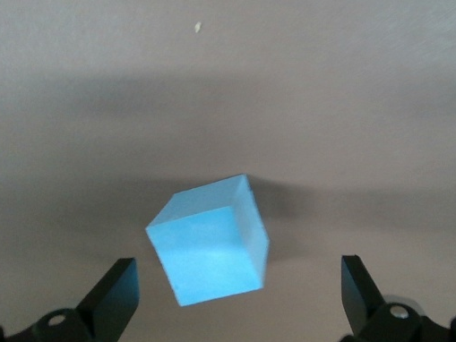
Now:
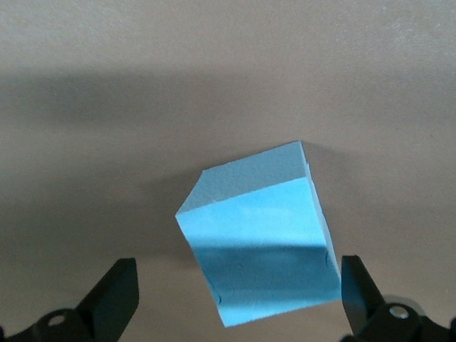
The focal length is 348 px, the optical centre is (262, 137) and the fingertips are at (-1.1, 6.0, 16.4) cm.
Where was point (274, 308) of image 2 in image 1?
[211, 293]
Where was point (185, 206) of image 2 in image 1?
[154, 221]
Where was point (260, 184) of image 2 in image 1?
[203, 208]
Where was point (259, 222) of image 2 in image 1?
[202, 235]
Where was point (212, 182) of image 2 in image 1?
[177, 204]
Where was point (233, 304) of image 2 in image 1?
[184, 290]
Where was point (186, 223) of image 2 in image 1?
[153, 234]
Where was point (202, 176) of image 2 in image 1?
[171, 199]
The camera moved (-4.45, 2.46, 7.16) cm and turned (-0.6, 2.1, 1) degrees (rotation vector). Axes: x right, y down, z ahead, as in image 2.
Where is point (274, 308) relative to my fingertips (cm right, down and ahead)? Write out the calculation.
Match in image 1: (211, 293)
Lens distortion: small
Corrected for the turn = (211, 293) rotated by (0.6, -2.1, -1) degrees = (201, 291)
Shift in x = 201 − 274 = -73 px
Pixels from centre = 201 − 262 = -61 px
Depth = (focal length × move right − pixels from centre × move ahead) ÷ shift = (348 × (-4.45) − (-61) × 7.16) ÷ (-73) = (-1548.6 − (-436.76)) ÷ (-73) = -1111.84 ÷ (-73) = 15.2 cm
Right of the camera = (x − centre x) × depth ÷ focal length = (274 − 262) × 15.2 ÷ 348 = 0.5 cm
Down from the camera = (y − centre y) × depth ÷ focal length = (308 − 137) × 15.2 ÷ 348 = 7.5 cm
Offset = (right, down, depth) − fingertips = (0.5, 7.5, 15.2) − (-1.1, 6.0, 16.4) = (1.6, 1.5, -1.2) cm
Between the fingers? maybe
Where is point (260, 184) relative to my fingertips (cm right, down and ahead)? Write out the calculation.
Match in image 1: (203, 208)
Lens distortion: small
Corrected for the turn = (203, 208) rotated by (0.6, -2.1, -1) degrees = (191, 206)
Shift in x = 191 − 260 = -69 px
Pixels from centre = 191 − 262 = -71 px
Depth = (focal length × move right − pixels from centre × move ahead) ÷ shift = (348 × (-4.45) − (-71) × 7.16) ÷ (-69) = (-1548.6 − (-508.36)) ÷ (-69) = -1040.24 ÷ (-69) = 15.1 cm
Right of the camera = (x − centre x) × depth ÷ focal length = (260 − 262) × 15.1 ÷ 348 = -0.1 cm
Down from the camera = (y − centre y) × depth ÷ focal length = (184 − 137) × 15.1 ÷ 348 = 2.0 cm
Offset = (right, down, depth) − fingertips = (-0.1, 2.0, 15.1) − (-1.1, 6.0, 16.4) = (1.0, -4.0, -1.3) cm
Between the fingers? no
